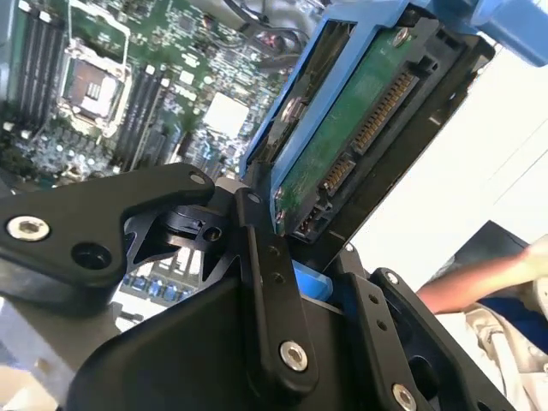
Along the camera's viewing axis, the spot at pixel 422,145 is nine centimetres out.
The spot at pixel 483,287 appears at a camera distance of eighty centimetres.
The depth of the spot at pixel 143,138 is forty-five centimetres.
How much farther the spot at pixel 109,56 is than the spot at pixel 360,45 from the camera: twenty-nine centimetres.
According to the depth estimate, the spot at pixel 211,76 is forty-one centimetres from the camera.
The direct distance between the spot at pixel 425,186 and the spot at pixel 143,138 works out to forty-two centimetres.
